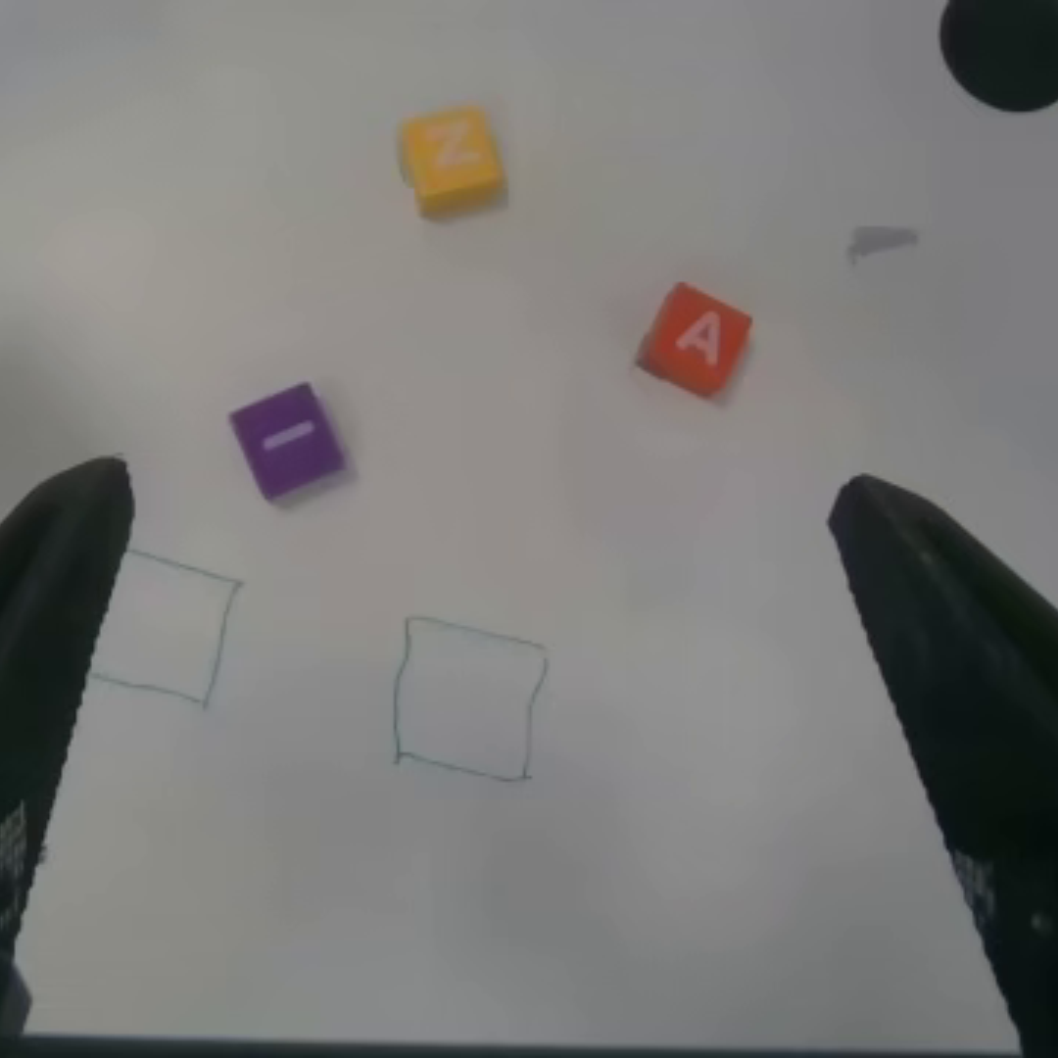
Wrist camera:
<question>If the purple block at column 283, row 442 gets towed away from the middle of the image, which side goes last, left or right?</question>
<answer>right</answer>
<question>To slide the yellow block at column 451, row 157 toward the purple block at column 283, row 442, which way do I push it, right or left, from the camera's view?</question>
<answer>left</answer>
